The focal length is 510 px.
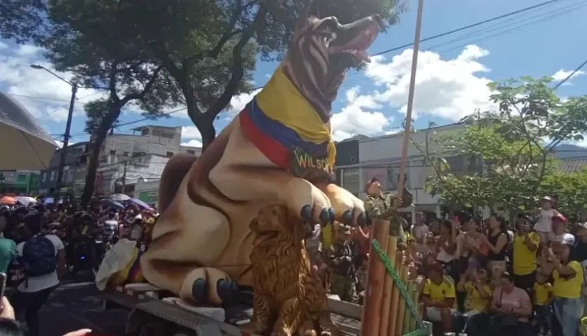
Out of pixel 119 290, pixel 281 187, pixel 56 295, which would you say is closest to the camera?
pixel 281 187

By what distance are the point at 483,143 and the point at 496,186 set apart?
1.11 meters

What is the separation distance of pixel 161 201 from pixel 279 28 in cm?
630

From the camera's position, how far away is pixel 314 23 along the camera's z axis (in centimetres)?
432

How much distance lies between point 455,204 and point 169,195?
5.59 m

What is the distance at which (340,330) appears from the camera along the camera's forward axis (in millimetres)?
4078

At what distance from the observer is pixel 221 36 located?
11.2 m

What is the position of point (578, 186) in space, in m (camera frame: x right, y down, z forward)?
(5.15, 0.33, 9.12)

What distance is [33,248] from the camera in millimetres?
4766

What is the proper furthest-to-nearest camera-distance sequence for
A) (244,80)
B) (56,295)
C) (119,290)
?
(244,80), (56,295), (119,290)

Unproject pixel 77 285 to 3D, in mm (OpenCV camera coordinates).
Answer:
(-4069, 2222, 9547)

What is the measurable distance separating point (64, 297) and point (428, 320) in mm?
6077

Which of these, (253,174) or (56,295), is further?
(56,295)

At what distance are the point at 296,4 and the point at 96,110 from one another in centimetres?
936

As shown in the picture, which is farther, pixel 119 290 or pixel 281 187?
pixel 119 290

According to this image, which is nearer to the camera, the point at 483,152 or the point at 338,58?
the point at 338,58

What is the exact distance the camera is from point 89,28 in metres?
9.31

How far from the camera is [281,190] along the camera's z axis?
4.08 m

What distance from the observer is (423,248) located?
701 cm

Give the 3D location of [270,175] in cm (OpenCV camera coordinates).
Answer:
(-19, 6, 420)

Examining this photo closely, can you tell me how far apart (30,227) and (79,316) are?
226cm

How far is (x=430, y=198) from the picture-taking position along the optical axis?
17250 millimetres

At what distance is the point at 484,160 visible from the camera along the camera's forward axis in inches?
372
